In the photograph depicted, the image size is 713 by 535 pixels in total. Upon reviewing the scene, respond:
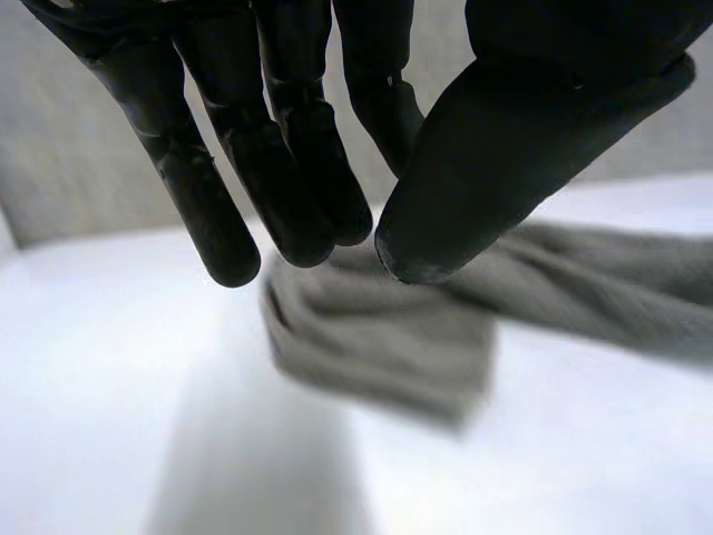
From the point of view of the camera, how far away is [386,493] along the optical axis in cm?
22.3

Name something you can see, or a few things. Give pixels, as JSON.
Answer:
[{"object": "towel", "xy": [379, 346]}]

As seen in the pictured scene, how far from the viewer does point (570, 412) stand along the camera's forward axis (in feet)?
0.85

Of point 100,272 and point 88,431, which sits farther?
point 100,272

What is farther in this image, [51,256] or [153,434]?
[51,256]

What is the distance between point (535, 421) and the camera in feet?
0.83

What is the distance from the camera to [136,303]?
44.5cm

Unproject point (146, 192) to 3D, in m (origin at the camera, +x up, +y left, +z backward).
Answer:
(0.117, 0.313, -0.644)

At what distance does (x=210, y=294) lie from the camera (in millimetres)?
452

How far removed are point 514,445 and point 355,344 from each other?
0.470 ft

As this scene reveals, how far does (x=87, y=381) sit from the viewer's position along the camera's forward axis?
0.33 meters

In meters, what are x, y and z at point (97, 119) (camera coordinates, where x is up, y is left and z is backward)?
(0.208, 0.357, -0.595)

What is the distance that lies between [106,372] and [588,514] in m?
0.34

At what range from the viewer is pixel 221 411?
291 millimetres

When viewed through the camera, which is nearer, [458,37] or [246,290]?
[246,290]

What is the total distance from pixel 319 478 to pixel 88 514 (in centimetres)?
12.2

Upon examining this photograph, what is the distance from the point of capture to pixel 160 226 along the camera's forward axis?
26.30 inches

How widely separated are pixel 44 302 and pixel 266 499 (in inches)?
15.16
